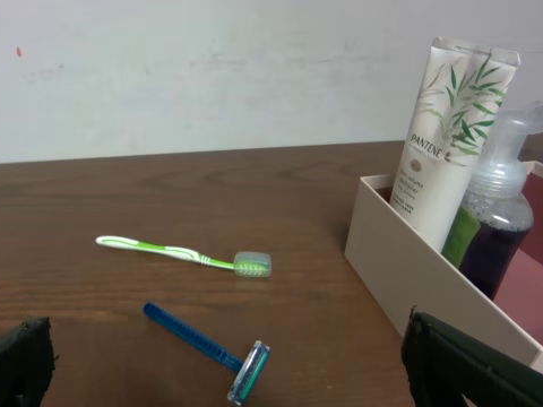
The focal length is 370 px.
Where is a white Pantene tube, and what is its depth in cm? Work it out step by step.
Position in the image: (471, 69)
Edge pixels: (406, 219), (479, 45)
Size in pixels = sqrt((479 - 406)**2 + (219 - 45)**2) = 189 px
Real size ~ 12.7 cm
Distance = focal length * real size / size in pixels = 370 * 12.7 / 189 = 24.9 cm
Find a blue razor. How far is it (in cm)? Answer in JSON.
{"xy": [247, 369], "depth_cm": 25.8}
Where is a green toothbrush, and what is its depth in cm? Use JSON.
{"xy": [252, 263], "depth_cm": 35.5}
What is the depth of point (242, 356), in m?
0.282
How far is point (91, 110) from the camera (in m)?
0.560
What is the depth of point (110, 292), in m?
0.340
